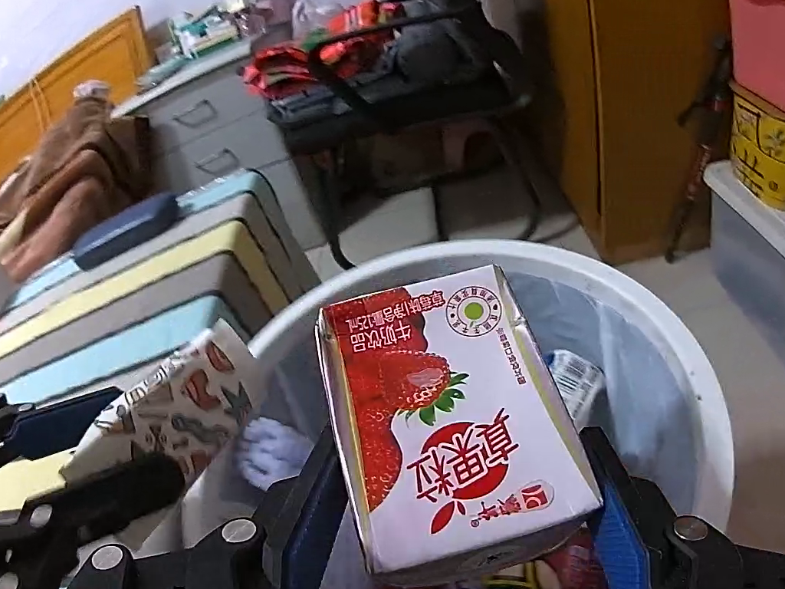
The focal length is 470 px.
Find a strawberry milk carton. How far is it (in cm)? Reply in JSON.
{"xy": [461, 427], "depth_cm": 10.0}
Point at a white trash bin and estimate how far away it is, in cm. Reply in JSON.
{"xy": [714, 412], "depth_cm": 15.7}
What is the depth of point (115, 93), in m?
0.993
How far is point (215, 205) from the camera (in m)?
0.408
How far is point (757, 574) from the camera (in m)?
0.064
